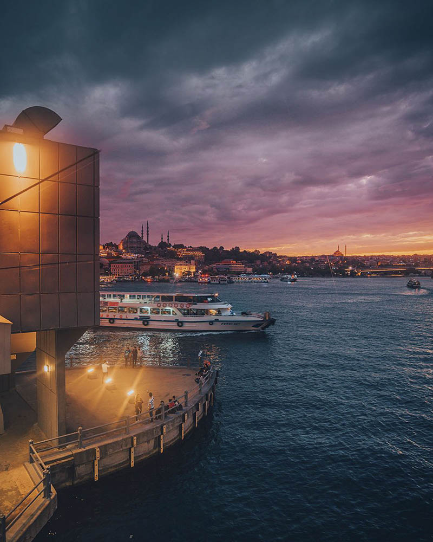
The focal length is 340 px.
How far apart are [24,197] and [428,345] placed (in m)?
55.1

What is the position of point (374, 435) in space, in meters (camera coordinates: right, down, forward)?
(10.47, 10.86, 22.28)

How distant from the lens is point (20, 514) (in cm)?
1045

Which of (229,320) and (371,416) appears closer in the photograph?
(371,416)

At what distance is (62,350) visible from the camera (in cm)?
1534

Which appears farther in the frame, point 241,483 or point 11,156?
point 241,483

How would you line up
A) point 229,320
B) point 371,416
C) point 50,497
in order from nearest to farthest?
point 50,497 → point 371,416 → point 229,320

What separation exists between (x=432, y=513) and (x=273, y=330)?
150ft

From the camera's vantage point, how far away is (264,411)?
2548 centimetres

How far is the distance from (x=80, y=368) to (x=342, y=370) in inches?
1053

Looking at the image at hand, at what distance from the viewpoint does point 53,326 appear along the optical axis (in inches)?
576

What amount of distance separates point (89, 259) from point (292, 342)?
1617 inches

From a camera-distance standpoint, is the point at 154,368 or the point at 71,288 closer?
the point at 71,288

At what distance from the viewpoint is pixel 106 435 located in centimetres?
1583

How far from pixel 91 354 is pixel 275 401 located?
26.1 m

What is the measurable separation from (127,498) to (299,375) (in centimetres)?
2356

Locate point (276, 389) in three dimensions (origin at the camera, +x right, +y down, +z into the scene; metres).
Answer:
(5.43, 10.73, 30.58)

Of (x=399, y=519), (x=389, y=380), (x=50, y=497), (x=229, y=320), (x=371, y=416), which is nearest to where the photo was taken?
(x=50, y=497)

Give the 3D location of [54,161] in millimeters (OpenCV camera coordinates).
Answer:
(-6955, -4703, 14461)

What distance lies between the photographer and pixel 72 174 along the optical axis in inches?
590

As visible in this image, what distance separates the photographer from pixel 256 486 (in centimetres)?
1661

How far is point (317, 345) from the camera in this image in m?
49.4

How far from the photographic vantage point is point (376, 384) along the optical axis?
3241 cm
